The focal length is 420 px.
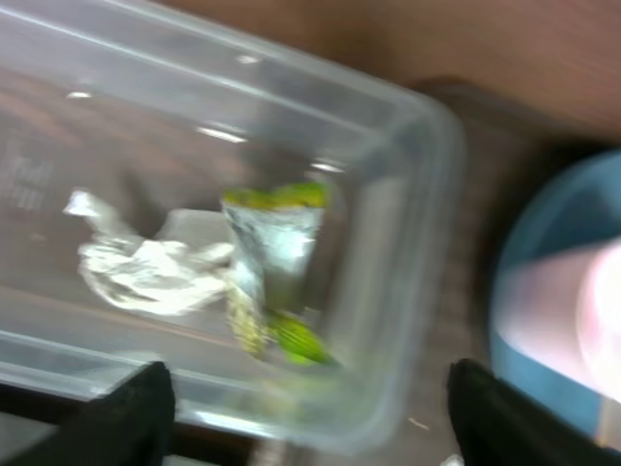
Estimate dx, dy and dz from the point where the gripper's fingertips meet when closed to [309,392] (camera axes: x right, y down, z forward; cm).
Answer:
(0.1, 3.1, 7.5)

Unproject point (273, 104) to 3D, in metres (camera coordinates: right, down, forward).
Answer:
(-0.017, -0.058, 0.191)

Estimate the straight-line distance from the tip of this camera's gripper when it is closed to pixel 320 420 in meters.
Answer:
0.064

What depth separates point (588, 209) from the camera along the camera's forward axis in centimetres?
26.8

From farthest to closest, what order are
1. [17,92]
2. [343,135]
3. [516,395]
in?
[17,92] → [343,135] → [516,395]

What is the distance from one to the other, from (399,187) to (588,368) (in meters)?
0.112

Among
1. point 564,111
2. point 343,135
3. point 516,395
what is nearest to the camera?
point 516,395

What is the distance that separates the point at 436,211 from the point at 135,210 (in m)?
0.162

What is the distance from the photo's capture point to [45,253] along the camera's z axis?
0.730 ft

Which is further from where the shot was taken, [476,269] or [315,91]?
[476,269]

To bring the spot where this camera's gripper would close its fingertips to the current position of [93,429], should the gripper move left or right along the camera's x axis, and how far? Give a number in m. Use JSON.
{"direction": "left", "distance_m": 0.031}

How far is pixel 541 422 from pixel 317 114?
15.2 centimetres

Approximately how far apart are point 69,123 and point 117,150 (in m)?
0.029

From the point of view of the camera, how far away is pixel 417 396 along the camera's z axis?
25.0cm

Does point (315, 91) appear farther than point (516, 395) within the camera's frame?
Yes

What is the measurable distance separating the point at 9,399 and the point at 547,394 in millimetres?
309

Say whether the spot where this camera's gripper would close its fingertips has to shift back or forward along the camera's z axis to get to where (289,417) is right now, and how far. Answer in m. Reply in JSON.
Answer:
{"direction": "forward", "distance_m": 0.054}

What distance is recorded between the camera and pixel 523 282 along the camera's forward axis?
0.231 meters

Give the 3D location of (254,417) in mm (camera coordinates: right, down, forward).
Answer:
(-19, 63, 144)

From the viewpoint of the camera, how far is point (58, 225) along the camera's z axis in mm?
224

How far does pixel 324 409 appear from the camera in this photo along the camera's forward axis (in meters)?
0.156

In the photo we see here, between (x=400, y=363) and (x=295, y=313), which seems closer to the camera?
(x=400, y=363)

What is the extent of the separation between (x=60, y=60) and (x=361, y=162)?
0.160 metres

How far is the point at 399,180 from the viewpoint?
0.189 metres

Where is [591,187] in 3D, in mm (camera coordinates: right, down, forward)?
(170, -28, 253)

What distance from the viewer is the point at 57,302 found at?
0.223 metres

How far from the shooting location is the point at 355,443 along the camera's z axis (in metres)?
0.148
